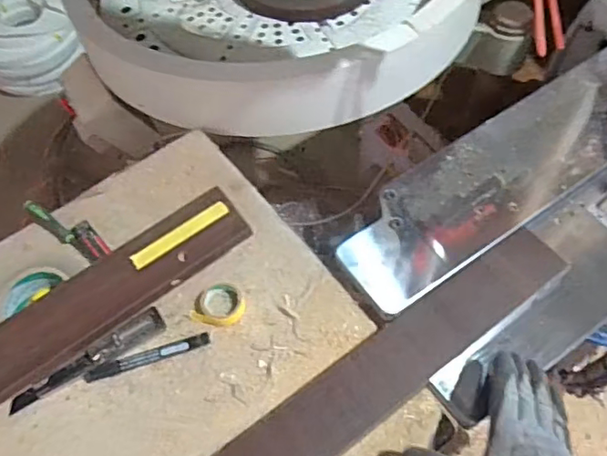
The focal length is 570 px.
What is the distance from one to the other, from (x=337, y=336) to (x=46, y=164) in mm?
1630

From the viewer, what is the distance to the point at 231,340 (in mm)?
624

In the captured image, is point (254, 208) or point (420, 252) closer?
point (254, 208)

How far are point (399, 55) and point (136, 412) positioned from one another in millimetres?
519

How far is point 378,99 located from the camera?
0.77 meters

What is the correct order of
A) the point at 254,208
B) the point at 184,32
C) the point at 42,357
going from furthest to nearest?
the point at 184,32 > the point at 254,208 > the point at 42,357

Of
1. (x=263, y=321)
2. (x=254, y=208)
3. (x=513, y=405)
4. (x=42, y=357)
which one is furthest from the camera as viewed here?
(x=254, y=208)

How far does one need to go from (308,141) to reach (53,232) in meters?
1.26

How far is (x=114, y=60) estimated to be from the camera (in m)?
0.81

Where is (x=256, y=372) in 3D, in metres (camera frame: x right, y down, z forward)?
(-0.049, 0.152, 0.604)

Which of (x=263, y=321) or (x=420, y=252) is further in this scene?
(x=420, y=252)

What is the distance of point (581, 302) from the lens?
0.63m

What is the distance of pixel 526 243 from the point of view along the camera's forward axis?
622 millimetres

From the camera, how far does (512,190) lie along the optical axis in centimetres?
67.8

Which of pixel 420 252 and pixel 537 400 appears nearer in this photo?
pixel 537 400

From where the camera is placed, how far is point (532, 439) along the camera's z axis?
18.92 inches

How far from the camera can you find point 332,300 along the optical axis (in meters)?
0.64

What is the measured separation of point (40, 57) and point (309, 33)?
4.747ft

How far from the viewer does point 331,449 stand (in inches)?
21.42

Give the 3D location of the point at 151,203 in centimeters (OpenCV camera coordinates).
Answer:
(-19.1, -3.0, 72.1)

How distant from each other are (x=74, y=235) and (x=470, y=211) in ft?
1.57

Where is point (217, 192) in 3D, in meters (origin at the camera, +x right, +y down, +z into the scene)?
(-0.096, -0.039, 0.639)

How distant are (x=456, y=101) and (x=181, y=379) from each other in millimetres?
746
